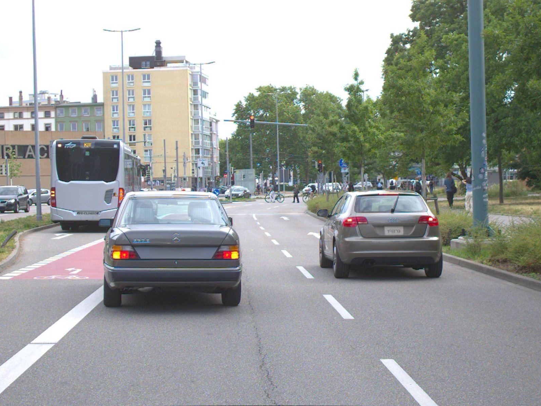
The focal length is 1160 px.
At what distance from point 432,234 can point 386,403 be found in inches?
395

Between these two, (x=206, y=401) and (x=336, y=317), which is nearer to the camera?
(x=206, y=401)

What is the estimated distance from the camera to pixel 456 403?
806cm

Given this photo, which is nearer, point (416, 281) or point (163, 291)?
point (163, 291)

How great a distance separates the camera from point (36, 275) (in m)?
19.3

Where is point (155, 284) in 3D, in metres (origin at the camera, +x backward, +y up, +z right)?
(-13.03, -0.91, -1.30)

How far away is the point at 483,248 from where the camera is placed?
2286 cm

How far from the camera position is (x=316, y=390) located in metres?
8.55

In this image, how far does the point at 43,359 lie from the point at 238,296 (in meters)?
4.30

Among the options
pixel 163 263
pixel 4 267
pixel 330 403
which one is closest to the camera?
pixel 330 403

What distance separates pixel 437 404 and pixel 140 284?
571 centimetres

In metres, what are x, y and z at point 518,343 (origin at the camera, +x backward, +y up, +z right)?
(-11.02, -1.33, 2.35)

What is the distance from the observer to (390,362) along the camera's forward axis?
987cm

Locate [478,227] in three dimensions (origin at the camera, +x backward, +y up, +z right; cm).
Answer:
(-2675, -55, 479)

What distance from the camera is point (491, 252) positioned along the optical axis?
74.7ft

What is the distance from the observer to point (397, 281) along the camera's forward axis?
18.3 m

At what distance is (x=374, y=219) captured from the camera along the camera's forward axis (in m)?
18.0

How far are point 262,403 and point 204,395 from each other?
19.0 inches

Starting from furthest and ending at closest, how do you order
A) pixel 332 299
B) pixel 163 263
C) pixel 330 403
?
pixel 332 299 > pixel 163 263 > pixel 330 403

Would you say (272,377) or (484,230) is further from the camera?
(484,230)

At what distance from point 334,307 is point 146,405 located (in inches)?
261

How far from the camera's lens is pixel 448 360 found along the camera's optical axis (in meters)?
9.96

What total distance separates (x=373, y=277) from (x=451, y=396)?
35.1ft
